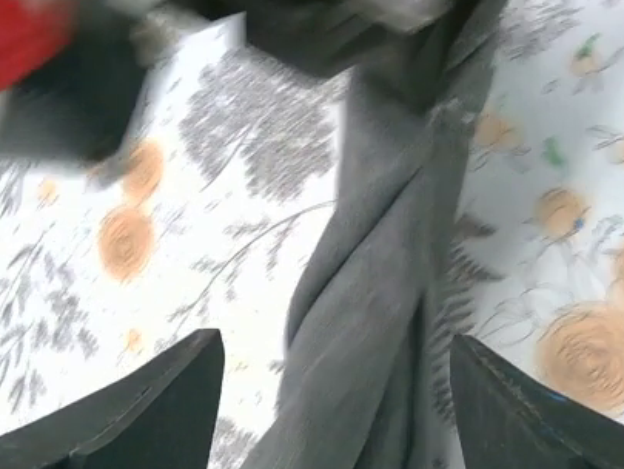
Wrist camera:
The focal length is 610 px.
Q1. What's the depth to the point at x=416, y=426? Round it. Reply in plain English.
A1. Around 0.24 m.

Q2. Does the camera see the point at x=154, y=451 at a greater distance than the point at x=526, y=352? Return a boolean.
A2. False

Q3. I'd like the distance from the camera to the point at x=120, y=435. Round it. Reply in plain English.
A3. The camera is 0.08 m from the point at x=120, y=435.

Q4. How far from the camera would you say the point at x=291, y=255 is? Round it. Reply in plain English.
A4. I'd say 0.28 m.

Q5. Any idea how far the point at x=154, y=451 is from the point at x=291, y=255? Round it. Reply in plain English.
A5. It's about 0.19 m.

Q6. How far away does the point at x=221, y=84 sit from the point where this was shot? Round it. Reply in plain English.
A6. Depth: 0.31 m.

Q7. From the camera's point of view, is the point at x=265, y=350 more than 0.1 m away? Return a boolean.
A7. True

